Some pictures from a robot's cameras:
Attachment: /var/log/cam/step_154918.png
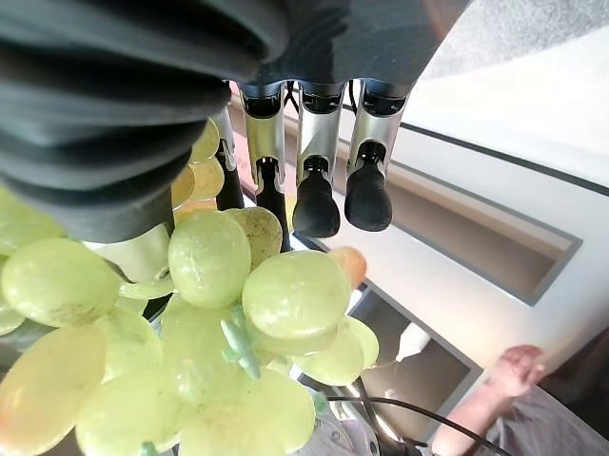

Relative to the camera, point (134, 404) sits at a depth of 92 mm.
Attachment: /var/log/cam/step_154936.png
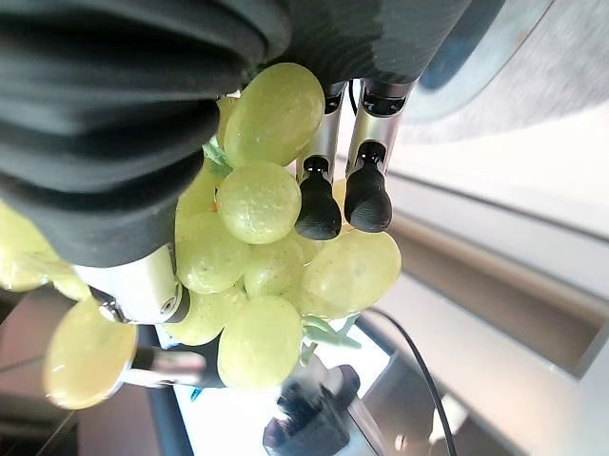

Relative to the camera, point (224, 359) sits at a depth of 129 mm.
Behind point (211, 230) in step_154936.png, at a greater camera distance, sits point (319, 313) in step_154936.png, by 39 mm.
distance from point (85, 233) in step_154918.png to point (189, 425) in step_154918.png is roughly 64 mm
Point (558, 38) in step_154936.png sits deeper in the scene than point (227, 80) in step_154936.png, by 616 mm.
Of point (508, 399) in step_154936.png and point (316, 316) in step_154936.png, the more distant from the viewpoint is point (508, 399) in step_154936.png.
